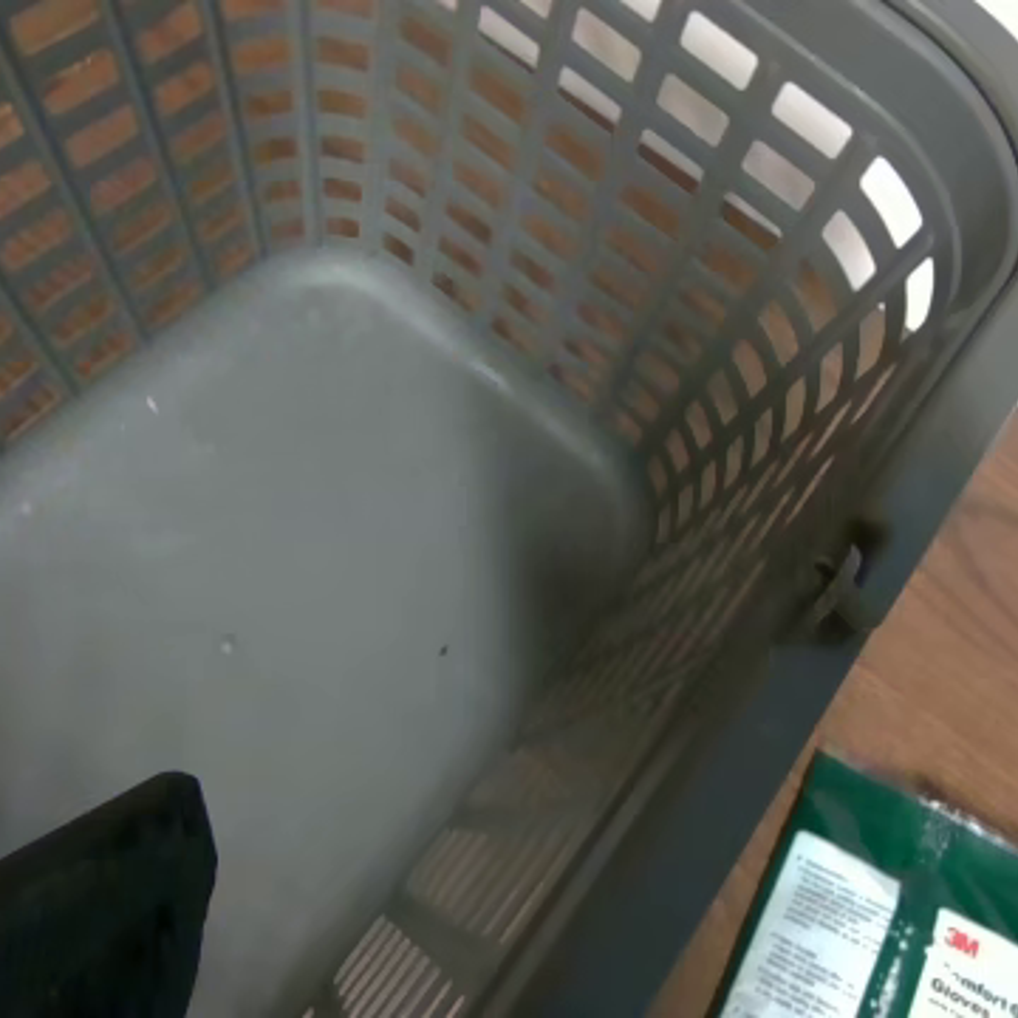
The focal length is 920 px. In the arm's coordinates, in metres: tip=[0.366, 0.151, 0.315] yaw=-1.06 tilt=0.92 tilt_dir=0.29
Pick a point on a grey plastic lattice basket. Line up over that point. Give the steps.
Grey plastic lattice basket: at (592, 278)
Going straight down, the gripper lands at: (419, 901)
Offset right in the image: about 0.039 m
Offset up in the image: about 0.241 m
Image right, in the arm's axes = (cos(yaw), sin(yaw)) = (cos(-1.06), sin(-1.06)) = (0.489, -0.872)
Image up, in the arm's axes = (-sin(yaw), cos(yaw)) = (0.872, 0.489)
Move = offset right * image right + offset up * image up = 0.039 * (0.489, -0.872) + 0.241 * (0.872, 0.489) = (0.229, 0.084) m
New position = tip + move = (0.366, 0.151) + (0.229, 0.084) = (0.595, 0.235) m
Distance to move = sqrt(0.229^2 + 0.084^2) = 0.244 m
Lined up to begin with (within 0.02 m)? 0.244 >= 0.02, so no
